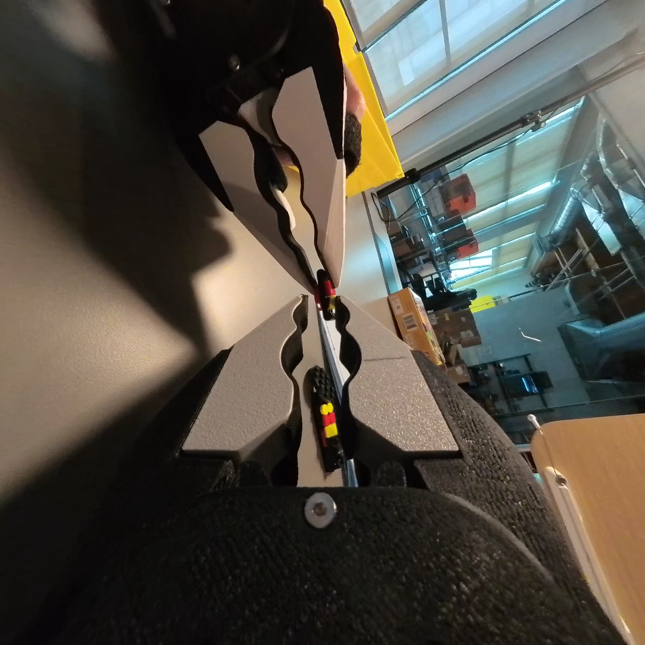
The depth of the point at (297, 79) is 4.9 in.
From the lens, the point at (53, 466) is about 3.4 in away.
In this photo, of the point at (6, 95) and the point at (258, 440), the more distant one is the point at (6, 95).
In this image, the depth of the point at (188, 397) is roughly 3.1 in.
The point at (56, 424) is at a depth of 3.5 in.
